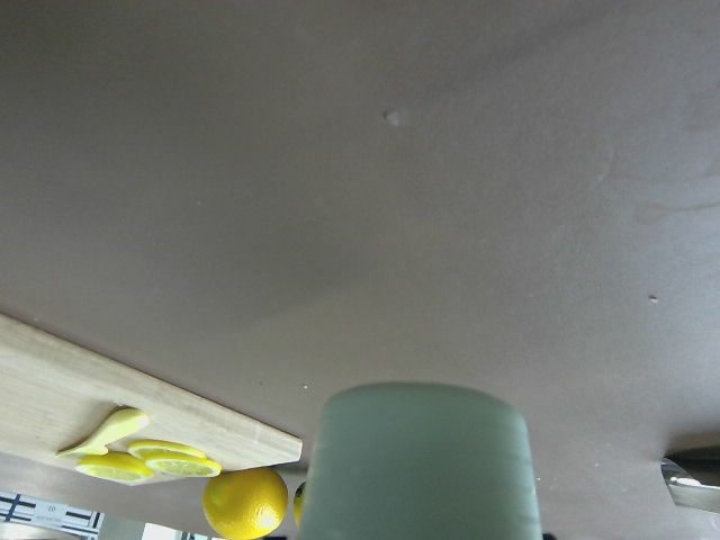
Which is closer to the camera if you compare the spot at pixel column 162, row 294 and the spot at pixel column 413, row 93? spot at pixel column 413, row 93
Camera distance of the spot at pixel column 147, row 239? (in inches) Leave out the unit. 8.2
Depth estimate for the spot at pixel column 532, row 315, please. (in inches) Leave out the unit. 9.4
What depth would a depth sensor at the camera report for the spot at pixel column 185, row 87? (in inches) Leave out the unit. 5.8
